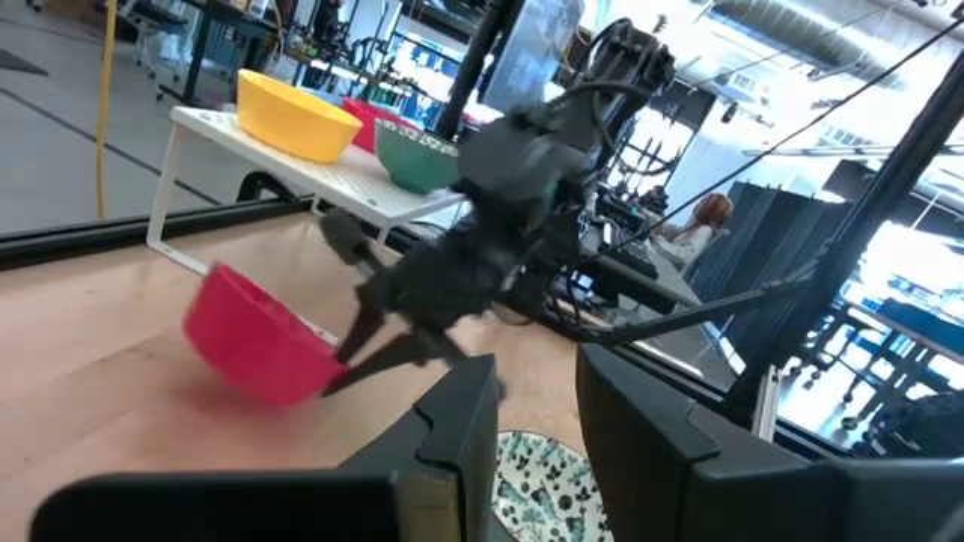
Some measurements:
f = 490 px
fingertip distance (the yellow bowl near (286, 118)) = 39.7 cm
the red mini bowl near (256, 344) forward distance from tips along the approach axis = 16.2 cm
remaining gripper advance to the patterned bowl near (547, 502) = 18.0 cm
